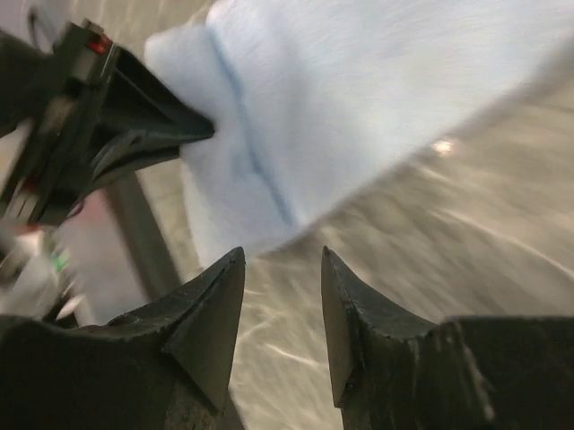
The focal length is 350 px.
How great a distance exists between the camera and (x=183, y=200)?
36.0 cm

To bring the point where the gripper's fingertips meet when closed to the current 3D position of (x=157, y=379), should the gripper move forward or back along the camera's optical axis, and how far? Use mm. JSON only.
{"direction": "back", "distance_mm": 90}

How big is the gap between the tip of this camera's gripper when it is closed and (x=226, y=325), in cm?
4.4

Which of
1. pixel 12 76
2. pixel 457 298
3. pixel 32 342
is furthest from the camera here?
pixel 457 298

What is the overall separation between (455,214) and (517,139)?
0.044m

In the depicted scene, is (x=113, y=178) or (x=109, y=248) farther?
(x=109, y=248)

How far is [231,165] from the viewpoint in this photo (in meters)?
0.242

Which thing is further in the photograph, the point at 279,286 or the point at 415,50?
the point at 279,286

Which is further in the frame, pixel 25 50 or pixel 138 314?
pixel 25 50

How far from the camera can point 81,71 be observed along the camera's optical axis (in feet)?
0.546

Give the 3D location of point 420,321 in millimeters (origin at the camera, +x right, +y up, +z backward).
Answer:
(28, -24, -77)

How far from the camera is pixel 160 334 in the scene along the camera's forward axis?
0.062m

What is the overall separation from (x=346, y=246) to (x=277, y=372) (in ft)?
0.501

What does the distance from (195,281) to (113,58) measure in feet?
0.487

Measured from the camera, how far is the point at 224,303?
110 millimetres

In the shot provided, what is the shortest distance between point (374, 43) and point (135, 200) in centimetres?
36.0

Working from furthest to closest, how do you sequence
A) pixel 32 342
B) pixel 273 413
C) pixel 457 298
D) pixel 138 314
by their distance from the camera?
pixel 273 413
pixel 457 298
pixel 138 314
pixel 32 342

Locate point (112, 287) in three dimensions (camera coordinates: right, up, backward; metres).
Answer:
(-0.303, -0.124, -0.584)

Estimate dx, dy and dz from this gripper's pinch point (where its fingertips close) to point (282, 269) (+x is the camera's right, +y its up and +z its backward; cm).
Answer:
(-0.4, -2.5, -12.5)

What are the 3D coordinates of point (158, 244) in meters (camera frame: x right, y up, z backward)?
(-0.163, -0.037, -0.422)

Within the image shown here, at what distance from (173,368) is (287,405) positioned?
11.07 inches

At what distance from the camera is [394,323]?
0.074 m

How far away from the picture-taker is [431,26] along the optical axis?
0.161 m

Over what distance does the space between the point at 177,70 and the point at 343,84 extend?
0.123 meters

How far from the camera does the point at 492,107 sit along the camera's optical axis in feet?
0.499

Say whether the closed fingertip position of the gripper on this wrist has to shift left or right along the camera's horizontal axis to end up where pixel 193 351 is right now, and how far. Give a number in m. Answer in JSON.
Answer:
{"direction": "left", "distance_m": 0.017}

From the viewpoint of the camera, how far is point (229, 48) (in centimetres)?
25.1
